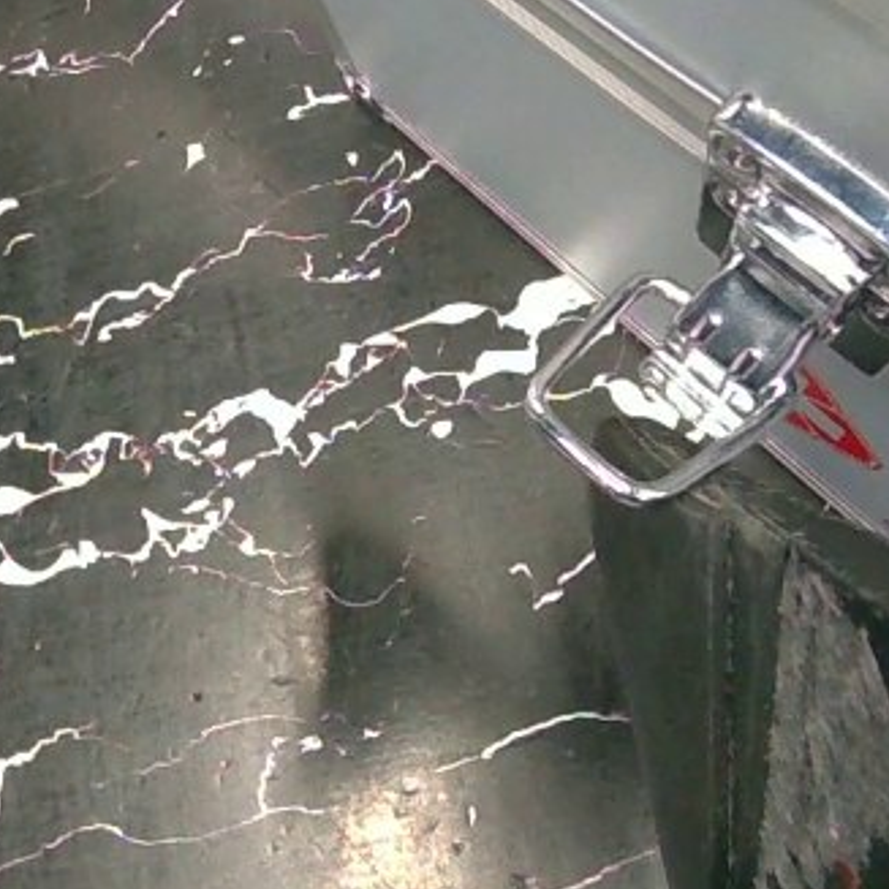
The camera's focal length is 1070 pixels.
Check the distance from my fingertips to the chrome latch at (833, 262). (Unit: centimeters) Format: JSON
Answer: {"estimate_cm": 7.7}
